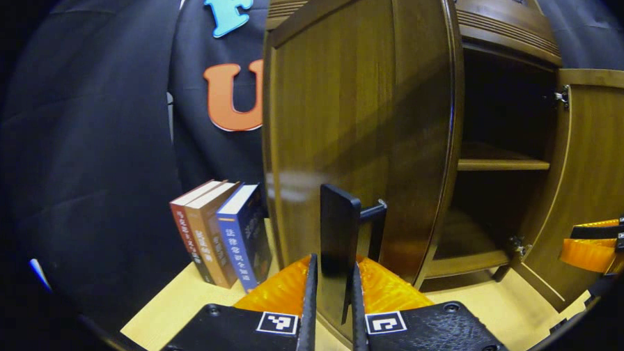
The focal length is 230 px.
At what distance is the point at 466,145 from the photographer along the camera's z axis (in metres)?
0.433

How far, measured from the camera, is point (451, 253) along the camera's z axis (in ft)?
1.482

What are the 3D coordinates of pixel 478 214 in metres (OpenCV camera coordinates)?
(0.548, 0.163, 0.586)

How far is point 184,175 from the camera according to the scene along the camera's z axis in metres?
0.896

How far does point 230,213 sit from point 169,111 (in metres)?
0.704

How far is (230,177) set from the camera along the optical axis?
919 mm

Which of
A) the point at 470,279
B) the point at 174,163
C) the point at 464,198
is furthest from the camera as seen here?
the point at 174,163

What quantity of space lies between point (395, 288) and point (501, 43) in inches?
16.46

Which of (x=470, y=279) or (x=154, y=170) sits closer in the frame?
(x=470, y=279)

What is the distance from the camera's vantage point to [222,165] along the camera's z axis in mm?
897

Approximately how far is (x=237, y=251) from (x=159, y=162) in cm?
58.6

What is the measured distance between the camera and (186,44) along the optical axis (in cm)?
67.6

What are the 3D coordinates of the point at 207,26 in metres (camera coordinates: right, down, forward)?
(-0.488, -0.712, 0.678)

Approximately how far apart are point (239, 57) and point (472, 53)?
809 millimetres

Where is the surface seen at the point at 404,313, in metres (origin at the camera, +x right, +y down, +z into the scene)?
(0.034, 0.063, 0.066)

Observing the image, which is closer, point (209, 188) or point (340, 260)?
point (340, 260)

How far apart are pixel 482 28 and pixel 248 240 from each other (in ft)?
2.076

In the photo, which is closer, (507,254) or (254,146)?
(507,254)

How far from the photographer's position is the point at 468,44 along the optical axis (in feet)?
0.746

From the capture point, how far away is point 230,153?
0.880 m

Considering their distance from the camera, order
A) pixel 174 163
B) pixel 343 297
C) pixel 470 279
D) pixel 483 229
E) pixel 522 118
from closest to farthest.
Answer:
1. pixel 343 297
2. pixel 522 118
3. pixel 470 279
4. pixel 483 229
5. pixel 174 163

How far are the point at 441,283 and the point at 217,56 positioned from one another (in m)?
1.175

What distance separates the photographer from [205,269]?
46.2cm
